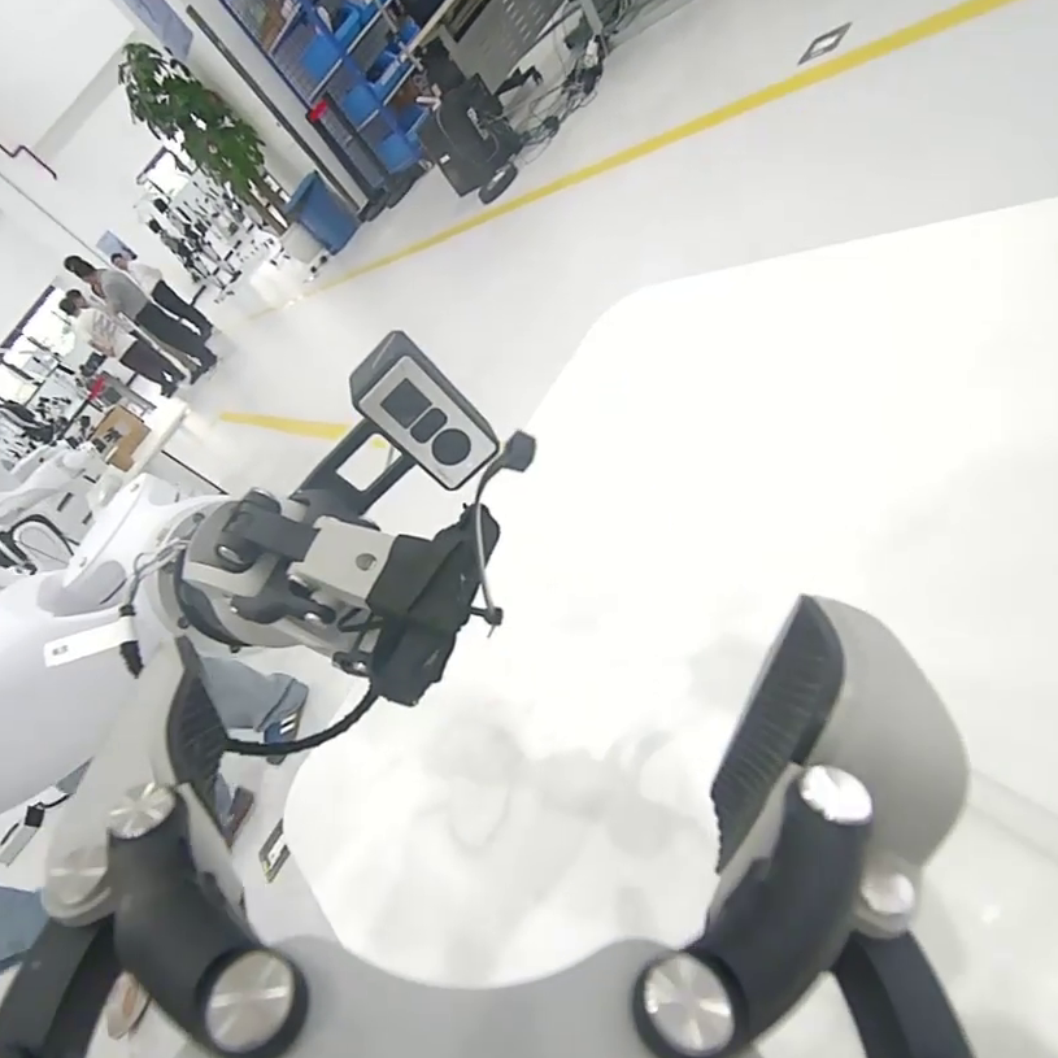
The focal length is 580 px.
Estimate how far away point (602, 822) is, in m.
0.305
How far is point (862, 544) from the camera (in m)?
0.301
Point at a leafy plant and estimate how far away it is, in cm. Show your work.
Pixel: (173, 101)
Endpoints: (176, 145), (218, 96)
Size in pixels = √((218 - 176)² + (145 - 96)²) = 65 px
True size ≈ 49.5 cm
Distance from the camera = focal length · true size / size in pixels = 580 · 49.5 / 65 = 441.7 cm
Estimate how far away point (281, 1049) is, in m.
0.055
